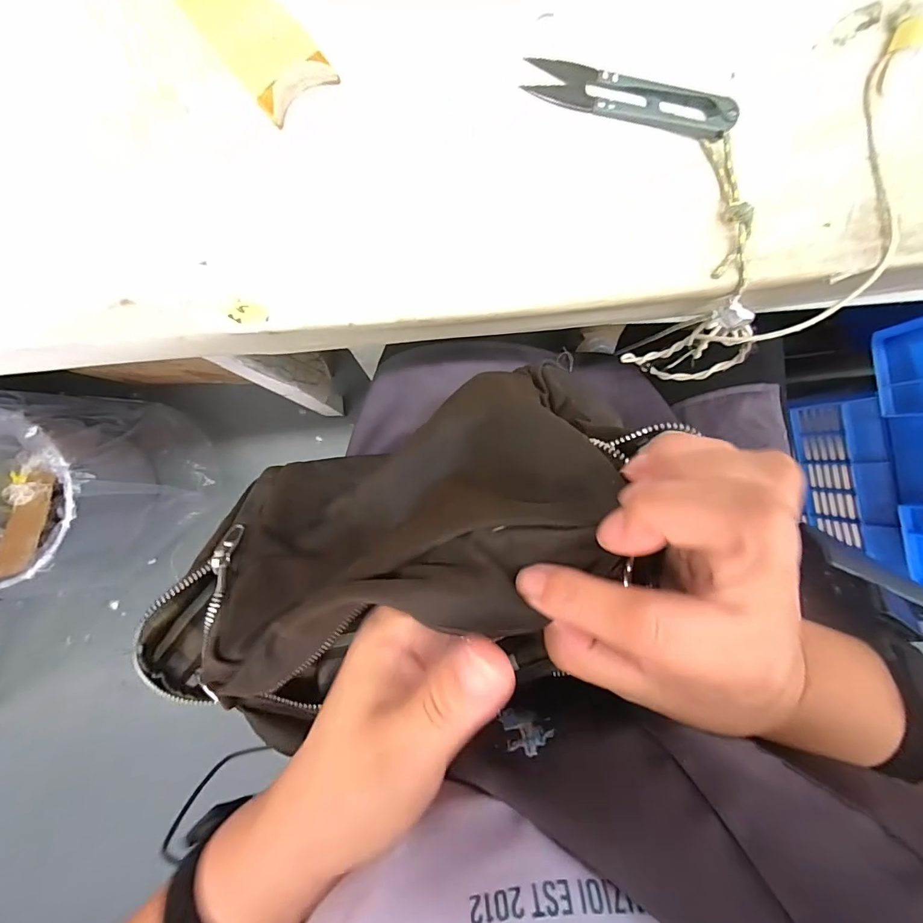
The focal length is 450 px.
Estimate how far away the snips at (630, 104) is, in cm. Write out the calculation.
Edge pixels: (523, 85), (729, 131)
Physical size ≈ 10.1 cm
Apparent size = √((729 - 523)² + (131 - 85)²) = 211 px
Distance from the camera = focal length × physical size / apparent size = 450 × 10.1 / 211 = 21.5 cm
